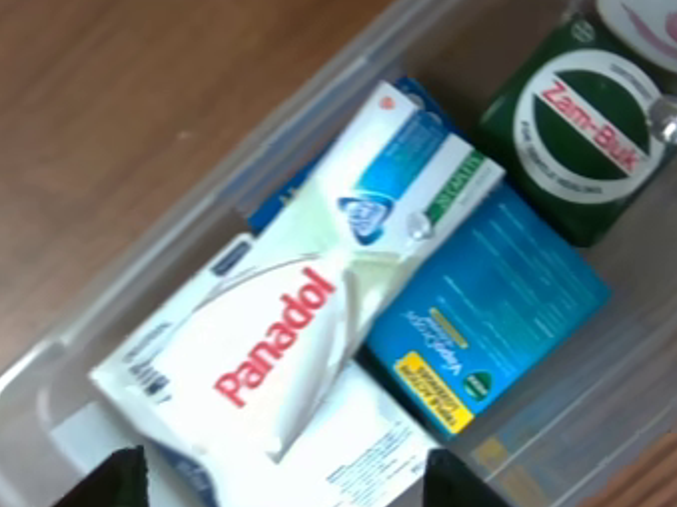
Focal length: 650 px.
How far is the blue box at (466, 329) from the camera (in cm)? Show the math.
True size ≈ 7.9 cm
Opposite edges: (404, 396), (556, 235)
Apparent size = sqrt((556 - 404)^2 + (396 - 235)^2) = 221 px
Distance from the camera = focal length * true size / apparent size = 650 * 7.9 / 221 = 23.2 cm
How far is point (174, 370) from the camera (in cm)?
20.2
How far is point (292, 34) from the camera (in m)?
0.272
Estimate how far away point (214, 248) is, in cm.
27.6
